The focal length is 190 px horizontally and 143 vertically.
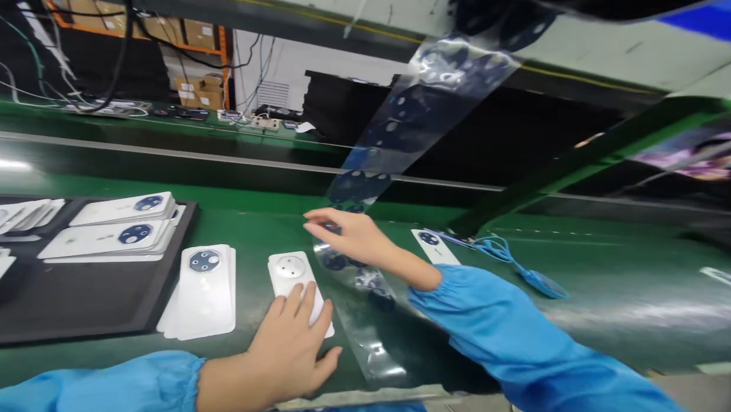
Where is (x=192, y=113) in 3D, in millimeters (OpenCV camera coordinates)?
(-789, -593, 676)

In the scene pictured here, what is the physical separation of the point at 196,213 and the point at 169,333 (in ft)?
0.864

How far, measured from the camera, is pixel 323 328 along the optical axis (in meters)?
0.260

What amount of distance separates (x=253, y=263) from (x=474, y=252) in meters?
0.595

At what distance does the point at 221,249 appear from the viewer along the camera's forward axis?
0.277m

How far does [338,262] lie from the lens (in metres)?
0.394

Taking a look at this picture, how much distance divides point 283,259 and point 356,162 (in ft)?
0.883

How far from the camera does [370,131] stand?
11.49 inches

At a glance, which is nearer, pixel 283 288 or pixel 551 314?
pixel 283 288

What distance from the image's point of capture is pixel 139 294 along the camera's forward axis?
155 mm

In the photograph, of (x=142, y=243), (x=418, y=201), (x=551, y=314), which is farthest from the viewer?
(x=418, y=201)

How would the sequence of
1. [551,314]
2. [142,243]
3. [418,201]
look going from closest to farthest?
1. [142,243]
2. [551,314]
3. [418,201]

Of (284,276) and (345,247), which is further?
(284,276)

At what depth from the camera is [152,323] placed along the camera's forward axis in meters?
0.159

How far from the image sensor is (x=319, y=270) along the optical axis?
14.17 inches

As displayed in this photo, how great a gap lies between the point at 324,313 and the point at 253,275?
0.140 metres

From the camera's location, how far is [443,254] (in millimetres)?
564

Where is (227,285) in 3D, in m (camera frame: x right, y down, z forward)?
(-0.215, 0.174, 0.244)

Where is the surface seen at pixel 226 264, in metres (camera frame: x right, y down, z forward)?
(-0.233, 0.137, 0.265)

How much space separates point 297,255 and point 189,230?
0.743 ft

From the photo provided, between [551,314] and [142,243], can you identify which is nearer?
[142,243]

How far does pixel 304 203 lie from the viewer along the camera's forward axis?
512 mm

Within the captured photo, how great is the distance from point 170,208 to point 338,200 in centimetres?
34.2
